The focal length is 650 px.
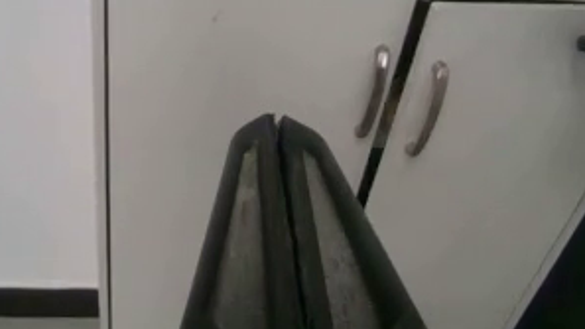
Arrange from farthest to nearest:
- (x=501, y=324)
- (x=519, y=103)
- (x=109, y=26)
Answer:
(x=501, y=324)
(x=519, y=103)
(x=109, y=26)

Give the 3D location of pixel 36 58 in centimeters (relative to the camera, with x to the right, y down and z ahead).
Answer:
(-32.0, -13.3, 77.9)

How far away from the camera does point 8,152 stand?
2.806 feet

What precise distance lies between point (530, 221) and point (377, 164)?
0.199 metres

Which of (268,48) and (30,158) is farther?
(30,158)

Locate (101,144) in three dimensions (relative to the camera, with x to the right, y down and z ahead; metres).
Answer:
(-0.158, -0.016, 0.518)

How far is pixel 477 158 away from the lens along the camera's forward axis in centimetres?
63.5

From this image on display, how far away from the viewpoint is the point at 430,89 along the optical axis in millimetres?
570

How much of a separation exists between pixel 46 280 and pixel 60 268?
36 mm

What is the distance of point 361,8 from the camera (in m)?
0.508

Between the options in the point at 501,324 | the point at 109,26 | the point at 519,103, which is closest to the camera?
the point at 109,26

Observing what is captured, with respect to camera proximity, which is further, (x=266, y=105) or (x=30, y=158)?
(x=30, y=158)

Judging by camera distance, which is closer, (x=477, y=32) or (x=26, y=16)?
(x=477, y=32)

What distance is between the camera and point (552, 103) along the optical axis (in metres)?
0.608

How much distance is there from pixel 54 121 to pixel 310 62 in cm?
45.4

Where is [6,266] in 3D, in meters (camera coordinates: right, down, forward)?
(-0.454, 0.163, 0.985)

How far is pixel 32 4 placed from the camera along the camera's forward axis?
73.7cm

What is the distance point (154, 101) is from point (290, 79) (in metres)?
0.112

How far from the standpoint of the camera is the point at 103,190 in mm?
556

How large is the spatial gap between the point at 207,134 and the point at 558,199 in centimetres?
37.7

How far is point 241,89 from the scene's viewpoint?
0.529 metres

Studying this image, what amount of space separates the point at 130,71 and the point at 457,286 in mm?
462

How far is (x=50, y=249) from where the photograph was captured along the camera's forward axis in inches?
38.48
